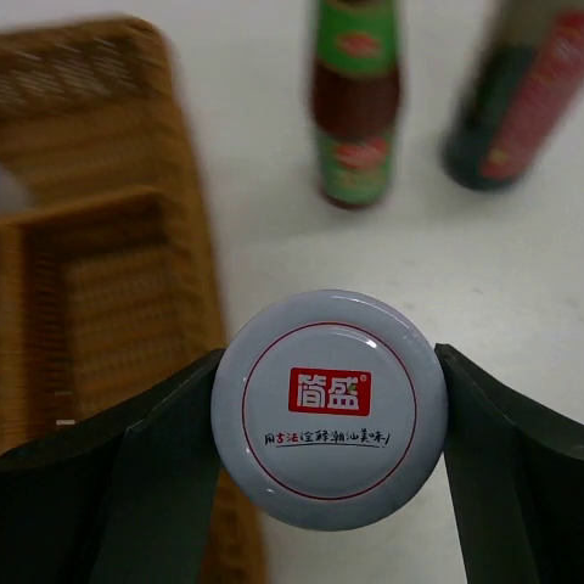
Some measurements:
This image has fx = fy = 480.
Q1. Tell me how wide the short red-labelled-lid jar located at <329, 396> is. Use centimetres. Tell me briefly.
A1. The short red-labelled-lid jar located at <329, 396> has a width of 5.7 cm.

